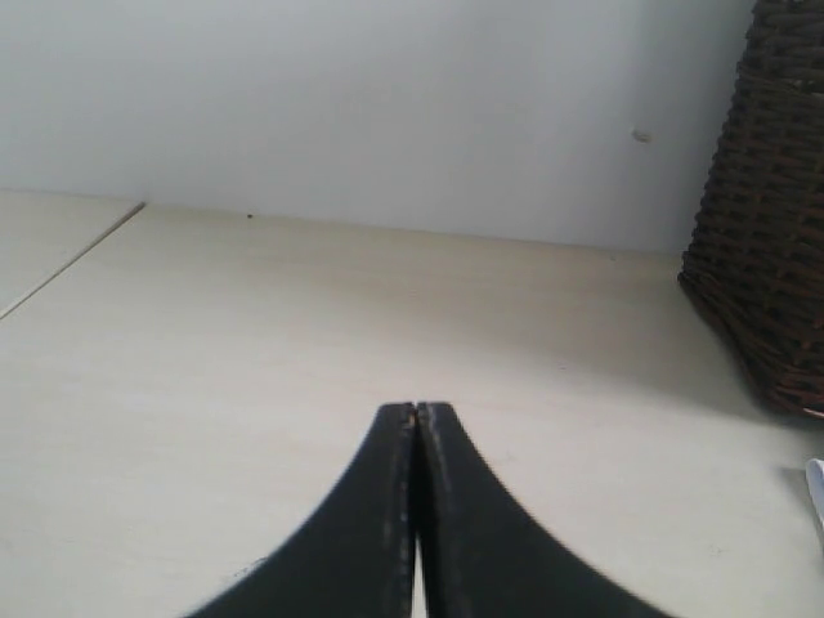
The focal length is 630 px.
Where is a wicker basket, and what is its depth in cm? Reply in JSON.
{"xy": [753, 260], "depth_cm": 49.0}
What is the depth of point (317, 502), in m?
0.364
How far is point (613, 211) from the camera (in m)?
0.669
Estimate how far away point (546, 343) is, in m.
0.523
